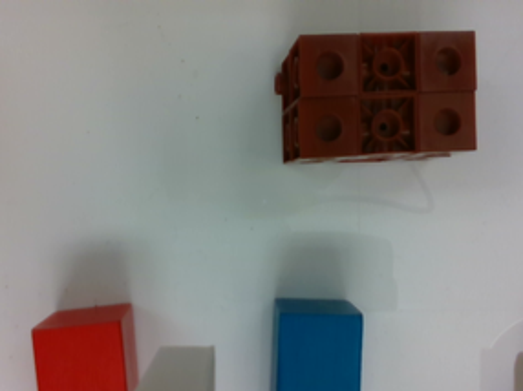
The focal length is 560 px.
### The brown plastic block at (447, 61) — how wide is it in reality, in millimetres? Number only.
18

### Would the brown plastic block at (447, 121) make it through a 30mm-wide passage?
yes

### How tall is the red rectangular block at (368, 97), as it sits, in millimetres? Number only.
38

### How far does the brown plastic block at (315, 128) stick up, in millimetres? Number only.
38

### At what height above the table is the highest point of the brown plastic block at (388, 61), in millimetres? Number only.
37

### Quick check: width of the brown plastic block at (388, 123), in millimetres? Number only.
17

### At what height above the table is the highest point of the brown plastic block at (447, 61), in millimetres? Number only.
37

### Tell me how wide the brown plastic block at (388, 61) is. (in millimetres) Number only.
17

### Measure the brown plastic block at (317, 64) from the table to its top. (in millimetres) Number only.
38

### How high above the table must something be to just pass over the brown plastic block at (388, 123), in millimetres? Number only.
37

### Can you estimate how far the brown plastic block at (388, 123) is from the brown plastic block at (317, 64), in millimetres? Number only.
30

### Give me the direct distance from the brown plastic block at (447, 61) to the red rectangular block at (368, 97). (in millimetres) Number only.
29

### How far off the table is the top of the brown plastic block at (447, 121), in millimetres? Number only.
38

